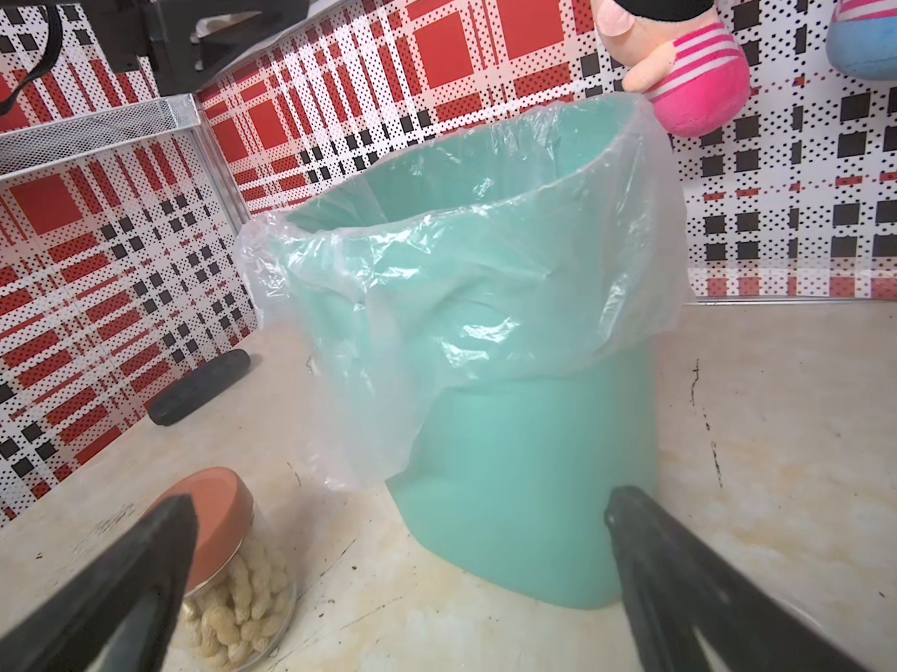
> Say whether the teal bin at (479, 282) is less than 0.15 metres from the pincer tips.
yes
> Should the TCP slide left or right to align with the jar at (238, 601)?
left
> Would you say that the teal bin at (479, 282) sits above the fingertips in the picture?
yes
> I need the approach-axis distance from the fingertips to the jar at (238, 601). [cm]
10.6 centimetres
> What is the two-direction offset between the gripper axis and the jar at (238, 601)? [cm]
left: 11.0 centimetres; down: 22.1 centimetres
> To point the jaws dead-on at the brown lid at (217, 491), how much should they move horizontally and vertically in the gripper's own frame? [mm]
left: 130 millimetres; down: 170 millimetres
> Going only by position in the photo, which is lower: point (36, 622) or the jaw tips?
point (36, 622)
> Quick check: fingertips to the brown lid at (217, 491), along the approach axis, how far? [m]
0.147 metres
